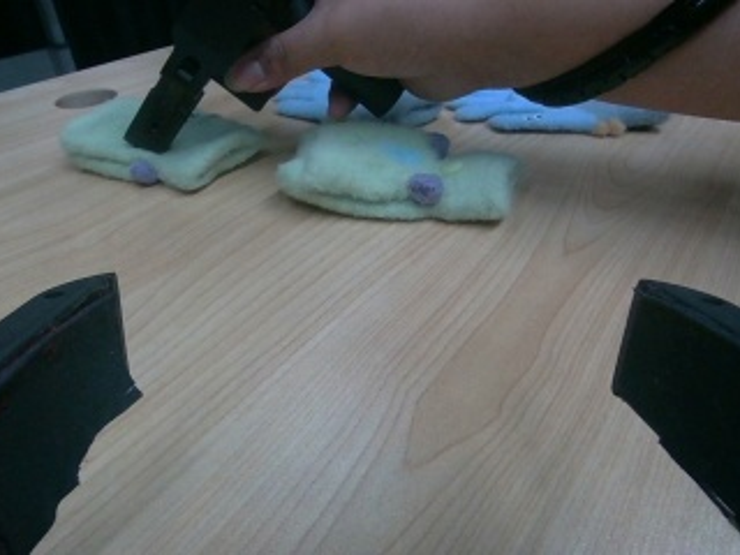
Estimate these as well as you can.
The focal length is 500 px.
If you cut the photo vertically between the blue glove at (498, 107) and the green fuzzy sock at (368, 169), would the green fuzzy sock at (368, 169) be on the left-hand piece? yes
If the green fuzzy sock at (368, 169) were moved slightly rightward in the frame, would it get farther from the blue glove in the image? no
